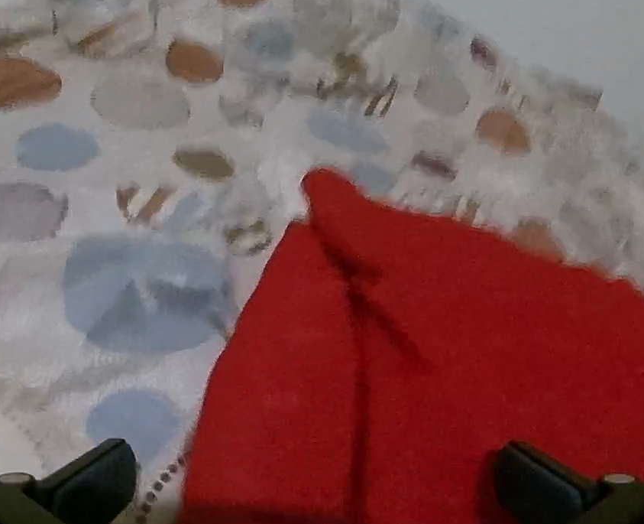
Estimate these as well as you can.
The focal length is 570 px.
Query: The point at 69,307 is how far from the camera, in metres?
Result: The depth is 0.196 metres.
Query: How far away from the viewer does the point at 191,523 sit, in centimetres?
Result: Estimated at 15.0 centimetres.
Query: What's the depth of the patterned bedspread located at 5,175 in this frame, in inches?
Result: Depth: 10.5 inches.
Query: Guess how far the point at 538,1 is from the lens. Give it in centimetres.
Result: About 130.5 centimetres from the camera.
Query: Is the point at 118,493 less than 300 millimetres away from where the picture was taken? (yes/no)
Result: yes
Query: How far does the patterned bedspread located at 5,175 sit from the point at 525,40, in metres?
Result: Straight line: 1.407 metres.
